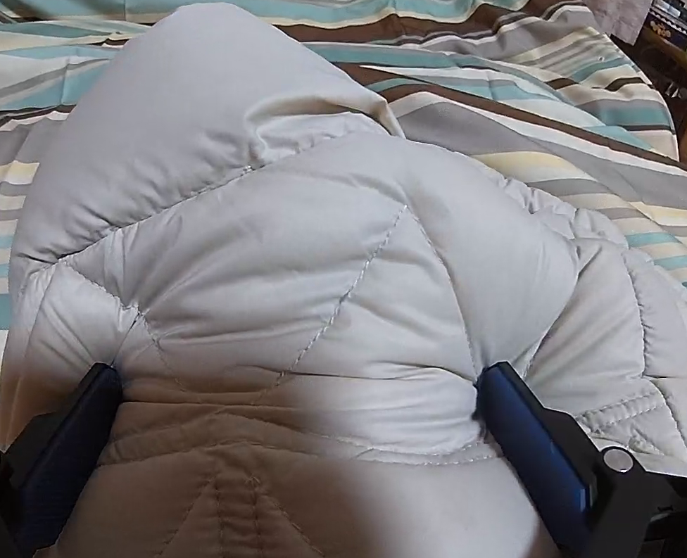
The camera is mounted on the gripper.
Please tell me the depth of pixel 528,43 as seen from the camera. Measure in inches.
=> Its depth is about 24.4 in.
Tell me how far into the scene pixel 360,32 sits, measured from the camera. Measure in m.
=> The depth is 0.614 m.
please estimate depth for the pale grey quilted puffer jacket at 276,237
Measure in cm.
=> Looks like 8.7 cm.
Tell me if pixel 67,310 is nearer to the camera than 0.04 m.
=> no
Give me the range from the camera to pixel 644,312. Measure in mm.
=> Looks like 113 mm.
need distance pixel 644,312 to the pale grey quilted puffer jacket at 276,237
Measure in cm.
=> approx 11.3 cm
